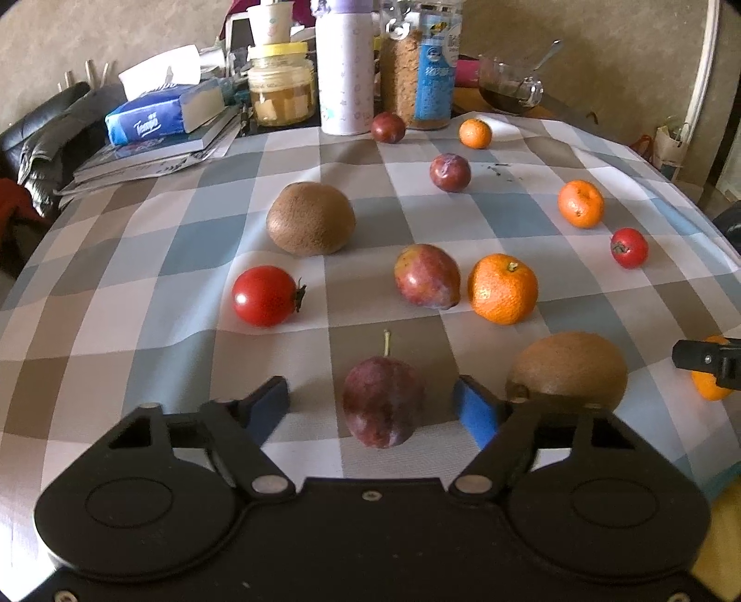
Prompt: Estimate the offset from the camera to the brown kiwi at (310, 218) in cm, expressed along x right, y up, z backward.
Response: (-3.7, 4.9, -19.8)

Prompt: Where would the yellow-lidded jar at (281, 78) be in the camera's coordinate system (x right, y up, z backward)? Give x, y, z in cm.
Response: (-11.3, 27.6, -35.2)

